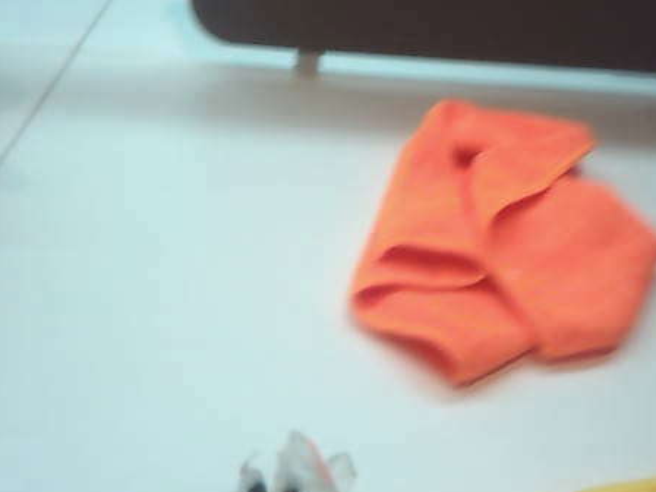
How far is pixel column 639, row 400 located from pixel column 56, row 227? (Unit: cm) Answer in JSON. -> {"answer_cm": 30.6}
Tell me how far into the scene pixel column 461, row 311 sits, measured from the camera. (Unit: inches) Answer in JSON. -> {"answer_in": 12.4}
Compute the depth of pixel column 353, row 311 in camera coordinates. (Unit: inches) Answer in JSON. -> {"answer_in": 12.5}
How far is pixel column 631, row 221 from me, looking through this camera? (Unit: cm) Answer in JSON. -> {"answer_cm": 37.7}
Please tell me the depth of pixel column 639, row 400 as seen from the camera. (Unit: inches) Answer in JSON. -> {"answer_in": 11.7}
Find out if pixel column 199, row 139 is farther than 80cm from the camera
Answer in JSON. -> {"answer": false}
